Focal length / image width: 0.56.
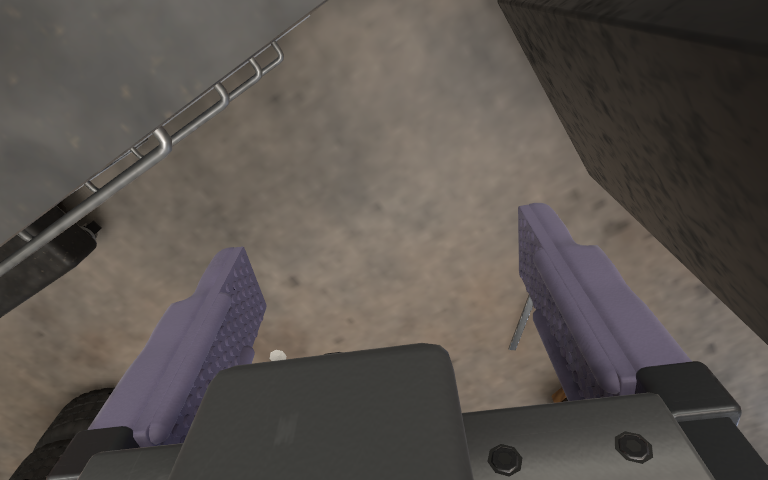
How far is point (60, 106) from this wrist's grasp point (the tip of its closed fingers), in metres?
0.205

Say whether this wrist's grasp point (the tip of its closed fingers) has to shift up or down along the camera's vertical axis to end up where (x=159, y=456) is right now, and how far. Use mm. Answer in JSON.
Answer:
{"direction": "down", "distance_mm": 29}

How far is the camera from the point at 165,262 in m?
1.341

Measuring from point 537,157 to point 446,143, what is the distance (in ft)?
0.814

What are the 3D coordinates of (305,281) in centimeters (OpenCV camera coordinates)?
(-24.6, 13.0, 137.8)

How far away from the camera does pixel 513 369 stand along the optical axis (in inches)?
62.12

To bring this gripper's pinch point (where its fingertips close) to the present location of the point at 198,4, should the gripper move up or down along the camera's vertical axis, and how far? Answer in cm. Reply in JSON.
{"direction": "up", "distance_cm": 12.0}

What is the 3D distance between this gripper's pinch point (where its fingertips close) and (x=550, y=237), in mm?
58

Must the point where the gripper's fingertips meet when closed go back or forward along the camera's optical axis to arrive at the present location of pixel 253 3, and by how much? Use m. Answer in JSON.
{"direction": "forward", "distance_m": 0.052}

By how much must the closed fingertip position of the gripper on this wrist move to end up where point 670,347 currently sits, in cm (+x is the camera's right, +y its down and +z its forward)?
(5.6, 1.4, -7.2)

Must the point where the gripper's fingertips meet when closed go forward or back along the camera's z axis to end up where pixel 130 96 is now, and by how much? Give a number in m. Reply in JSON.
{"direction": "forward", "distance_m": 0.074}

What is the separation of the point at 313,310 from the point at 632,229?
100.3cm

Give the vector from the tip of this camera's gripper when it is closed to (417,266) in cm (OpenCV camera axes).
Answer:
(10.3, 7.4, 119.2)

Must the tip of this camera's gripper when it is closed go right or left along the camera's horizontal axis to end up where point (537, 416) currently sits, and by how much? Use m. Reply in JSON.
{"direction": "right", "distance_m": 0.024}

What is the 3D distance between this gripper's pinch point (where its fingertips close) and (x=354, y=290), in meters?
1.251

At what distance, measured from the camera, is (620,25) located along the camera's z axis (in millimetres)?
413

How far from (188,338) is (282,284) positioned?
1.302m

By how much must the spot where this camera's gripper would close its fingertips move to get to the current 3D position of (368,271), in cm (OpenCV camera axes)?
(-4.8, 9.1, 120.1)

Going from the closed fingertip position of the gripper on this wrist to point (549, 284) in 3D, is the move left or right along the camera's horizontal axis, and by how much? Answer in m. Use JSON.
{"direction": "right", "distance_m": 0.042}

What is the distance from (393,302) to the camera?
4.663 ft
